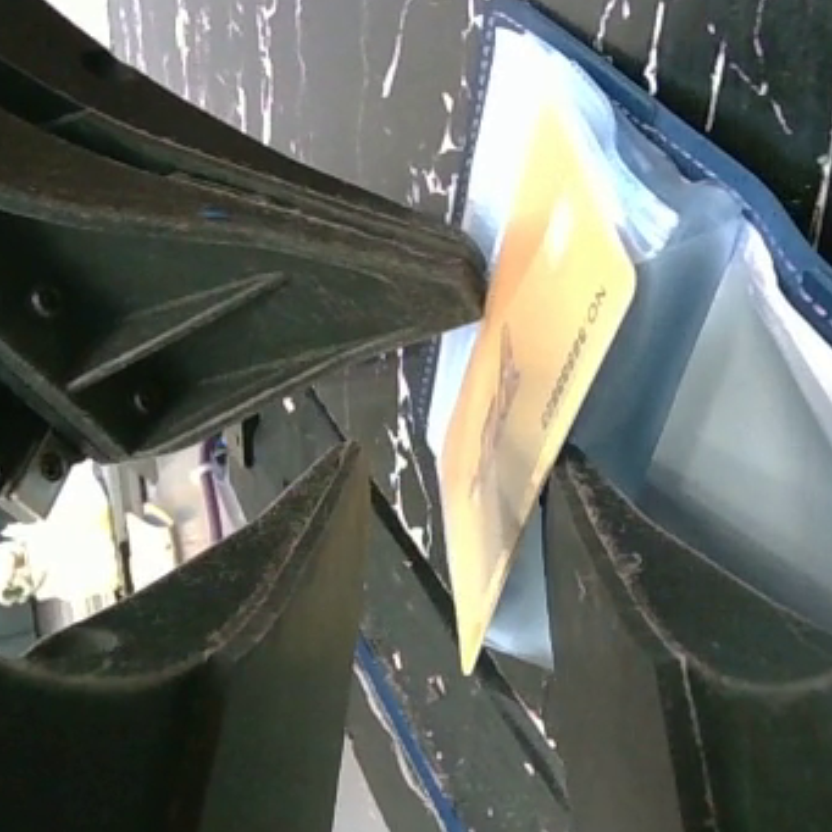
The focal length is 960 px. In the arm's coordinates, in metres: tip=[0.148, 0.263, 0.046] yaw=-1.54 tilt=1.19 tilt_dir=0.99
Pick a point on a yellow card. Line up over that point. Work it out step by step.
Yellow card: at (562, 286)
Where the gripper would land: (513, 454)
Error right in the picture ≈ 0.008 m
Error up in the picture ≈ 0.029 m
Picture right, in the arm's axes = (cos(yaw), sin(yaw)) = (cos(-1.54), sin(-1.54)) = (0.031, -1.000)
Picture up, in the arm's axes = (-sin(yaw), cos(yaw)) = (1.000, 0.031)
Move = error right × picture right + error up × picture up = 0.008 × (0.031, -1.000) + 0.029 × (1.000, 0.031) = (0.029, -0.007) m
Goal = tip + move = (0.148, 0.263) + (0.029, -0.007) = (0.177, 0.256) m
Distance to move = √(0.029² + (-0.007)²) = 0.030 m
Lined up before the move (within 0.02 m)? 0.030 ≥ 0.02, so no
